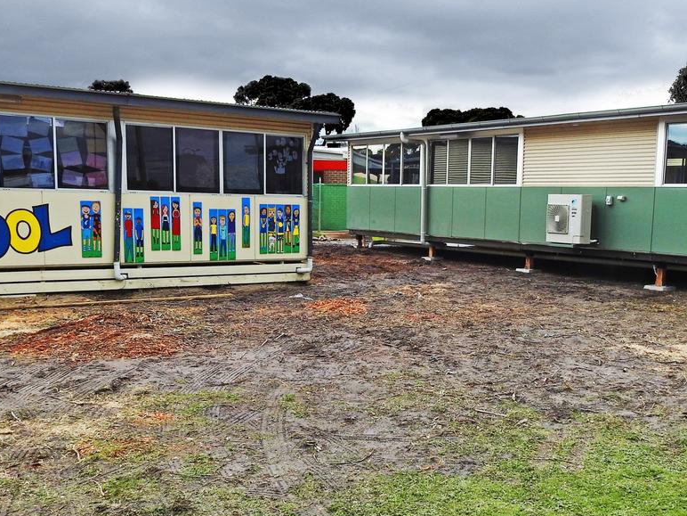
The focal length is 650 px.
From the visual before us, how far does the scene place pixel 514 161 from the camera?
44.6ft

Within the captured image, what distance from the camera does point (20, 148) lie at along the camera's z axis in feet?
30.6

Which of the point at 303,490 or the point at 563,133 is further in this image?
the point at 563,133

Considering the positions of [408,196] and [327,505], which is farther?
[408,196]

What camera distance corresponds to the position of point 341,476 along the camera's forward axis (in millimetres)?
3540

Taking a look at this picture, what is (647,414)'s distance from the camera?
14.3ft

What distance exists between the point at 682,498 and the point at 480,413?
5.20 ft

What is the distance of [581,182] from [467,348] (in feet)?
23.2

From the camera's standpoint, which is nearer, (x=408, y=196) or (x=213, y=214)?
(x=213, y=214)

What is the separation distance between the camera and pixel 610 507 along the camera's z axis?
301 centimetres

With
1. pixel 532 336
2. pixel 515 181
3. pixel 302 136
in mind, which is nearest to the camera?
pixel 532 336

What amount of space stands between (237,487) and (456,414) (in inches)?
66.3

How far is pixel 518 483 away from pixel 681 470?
0.93 meters

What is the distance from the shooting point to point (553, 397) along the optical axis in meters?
4.81

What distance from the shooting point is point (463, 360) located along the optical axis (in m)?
6.01

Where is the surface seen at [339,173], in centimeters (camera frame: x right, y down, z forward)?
(-13, -399, 3068)

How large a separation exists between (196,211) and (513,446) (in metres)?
7.36

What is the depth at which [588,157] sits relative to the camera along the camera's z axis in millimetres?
12107

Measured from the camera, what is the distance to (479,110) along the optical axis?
58271 millimetres

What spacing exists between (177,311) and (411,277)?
16.3 feet

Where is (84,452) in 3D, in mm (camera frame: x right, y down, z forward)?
(-1468, 1112, 3948)

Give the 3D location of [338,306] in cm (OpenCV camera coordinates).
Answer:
(-5, 67, 911)

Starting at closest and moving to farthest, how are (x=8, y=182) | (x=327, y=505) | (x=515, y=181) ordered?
1. (x=327, y=505)
2. (x=8, y=182)
3. (x=515, y=181)
